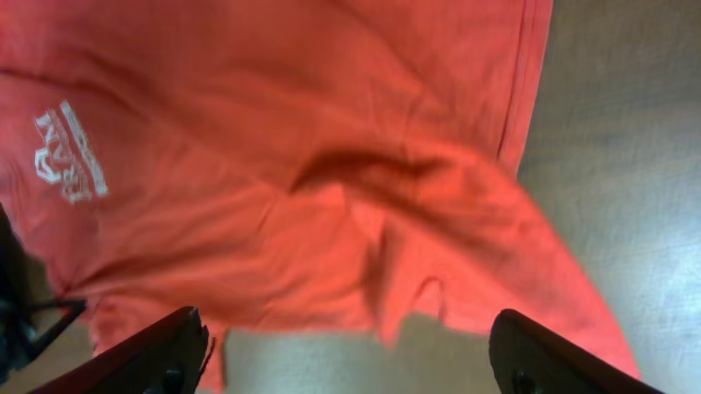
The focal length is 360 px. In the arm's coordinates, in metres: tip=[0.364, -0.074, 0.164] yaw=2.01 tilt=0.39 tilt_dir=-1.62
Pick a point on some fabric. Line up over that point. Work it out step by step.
Fabric: pixel (261, 147)
Going straight down, the gripper lands at: (432, 189)
Gap right in the picture ≈ -0.141 m
Gap up in the picture ≈ 0.023 m
Picture right, in the arm's axes = (cos(yaw), sin(yaw)) = (cos(2.01), sin(2.01)) = (-0.425, 0.905)
Picture up, in the arm's axes = (-sin(yaw), cos(yaw)) = (-0.905, -0.425)
Move = gap right × picture right + gap up × picture up = -0.141 × (-0.425, 0.905) + 0.023 × (-0.905, -0.425) = (0.039, -0.137) m
New position = tip + move = (0.364, -0.074) + (0.039, -0.137) = (0.403, -0.211) m
Distance to move = √(0.039² + (-0.137)²) = 0.142 m
Lined up already (within 0.02 m)? 0.142 ≥ 0.02, so no
